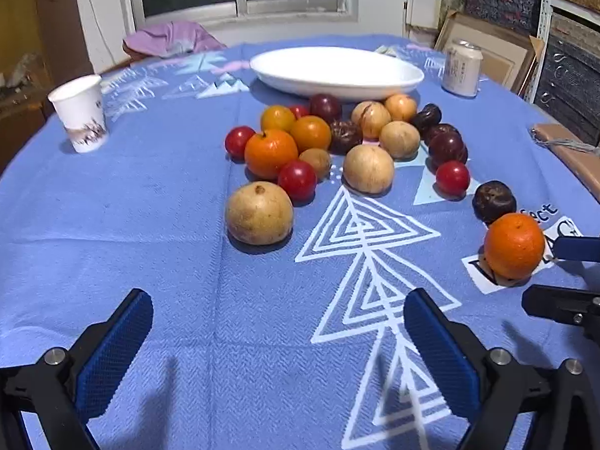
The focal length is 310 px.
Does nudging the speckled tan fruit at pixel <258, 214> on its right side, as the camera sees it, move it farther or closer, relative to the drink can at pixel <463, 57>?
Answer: farther
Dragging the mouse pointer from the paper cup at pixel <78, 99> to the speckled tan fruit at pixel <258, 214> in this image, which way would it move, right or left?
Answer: right
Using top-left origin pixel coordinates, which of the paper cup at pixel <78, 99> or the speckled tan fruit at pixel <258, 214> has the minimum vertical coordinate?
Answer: the paper cup
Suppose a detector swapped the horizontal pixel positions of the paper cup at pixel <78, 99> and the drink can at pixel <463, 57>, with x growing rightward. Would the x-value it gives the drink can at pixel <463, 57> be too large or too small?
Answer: too small
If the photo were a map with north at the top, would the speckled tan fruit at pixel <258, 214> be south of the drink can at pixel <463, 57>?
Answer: yes
